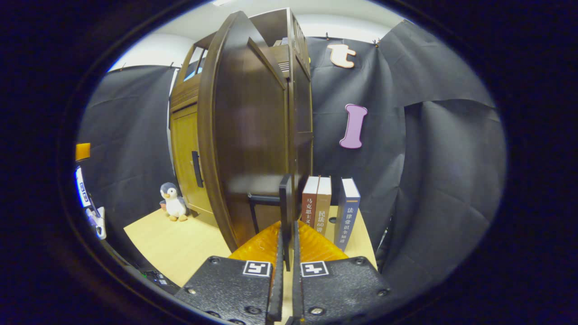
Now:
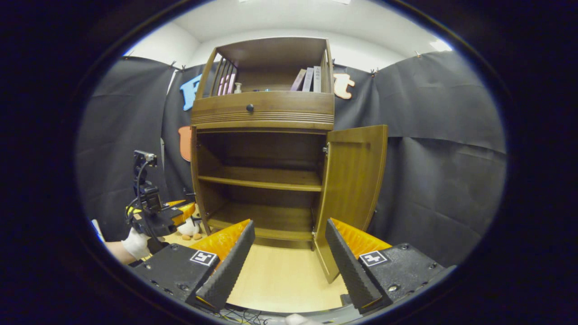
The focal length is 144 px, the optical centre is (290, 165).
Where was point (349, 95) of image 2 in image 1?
[351, 63]
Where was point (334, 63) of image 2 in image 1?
[328, 36]
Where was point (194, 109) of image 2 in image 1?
[172, 95]
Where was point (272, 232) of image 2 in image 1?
hidden
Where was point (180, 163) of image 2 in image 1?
hidden
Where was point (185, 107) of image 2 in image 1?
hidden
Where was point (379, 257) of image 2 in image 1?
on the gripper
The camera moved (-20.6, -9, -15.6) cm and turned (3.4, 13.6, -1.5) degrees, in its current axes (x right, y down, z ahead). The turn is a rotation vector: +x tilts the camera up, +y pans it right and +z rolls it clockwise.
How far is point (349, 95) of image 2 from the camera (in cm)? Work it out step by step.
Same point in image 1: (351, 63)
Lens distortion: too large to triangulate
Depth by eye ~ 93.1 cm
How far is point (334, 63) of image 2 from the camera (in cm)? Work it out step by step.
Same point in image 1: (328, 36)
Lens distortion: too large to triangulate
Depth by eye ~ 89.8 cm
